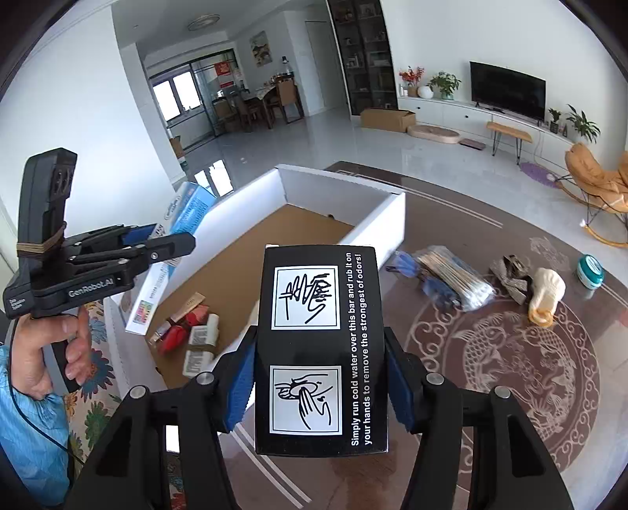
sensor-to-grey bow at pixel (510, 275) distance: 290mm
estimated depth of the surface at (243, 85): 4141mm
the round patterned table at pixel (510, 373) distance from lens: 218mm
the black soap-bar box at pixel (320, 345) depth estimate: 99mm
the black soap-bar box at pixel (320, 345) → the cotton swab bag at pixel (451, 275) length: 297mm
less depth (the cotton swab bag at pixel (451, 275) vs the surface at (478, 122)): the cotton swab bag at pixel (451, 275)
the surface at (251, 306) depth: 379mm
